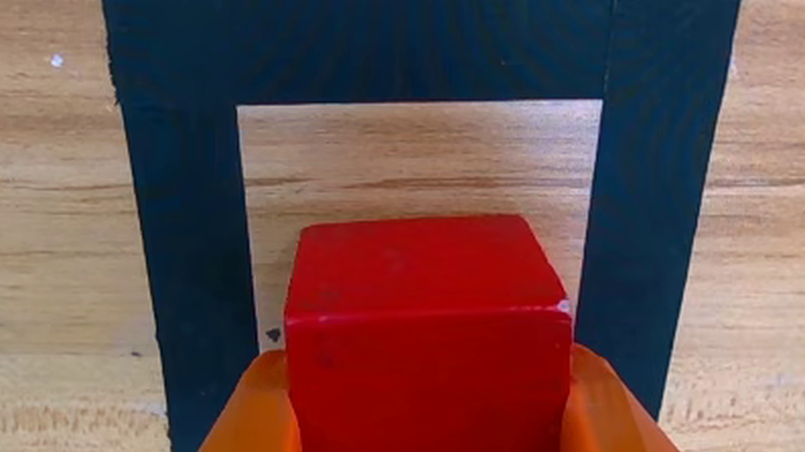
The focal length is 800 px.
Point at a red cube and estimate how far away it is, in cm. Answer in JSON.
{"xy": [426, 325], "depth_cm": 10.7}
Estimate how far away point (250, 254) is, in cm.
14.9
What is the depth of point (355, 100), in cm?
13.5
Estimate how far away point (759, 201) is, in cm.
14.2
